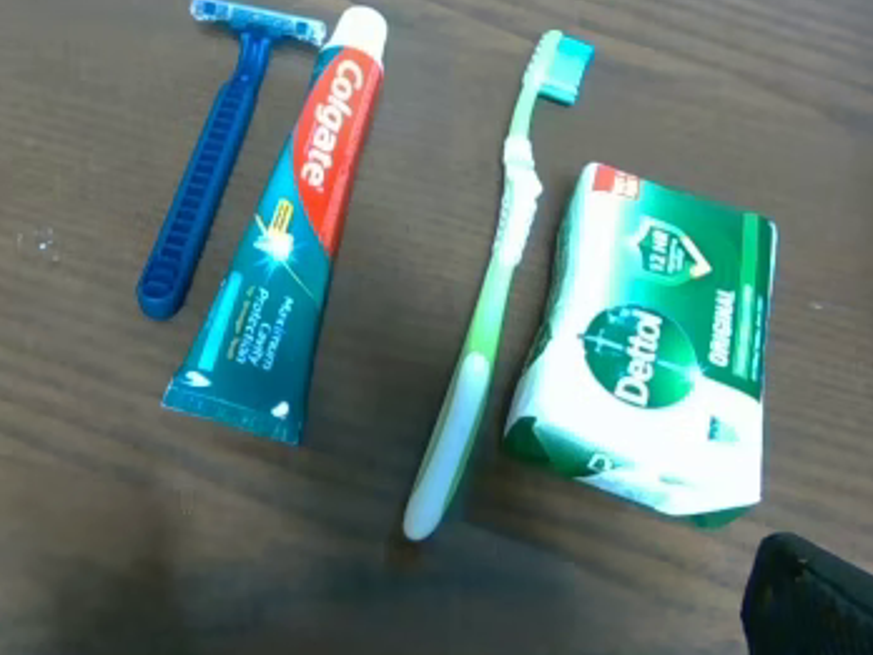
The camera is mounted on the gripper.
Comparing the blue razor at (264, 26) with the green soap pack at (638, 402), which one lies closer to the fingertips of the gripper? green soap pack
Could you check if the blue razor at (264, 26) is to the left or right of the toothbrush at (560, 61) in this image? left
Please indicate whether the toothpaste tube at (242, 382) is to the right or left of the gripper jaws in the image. left
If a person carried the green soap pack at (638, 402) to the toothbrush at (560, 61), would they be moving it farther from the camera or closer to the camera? farther
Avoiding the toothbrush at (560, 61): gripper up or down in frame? down
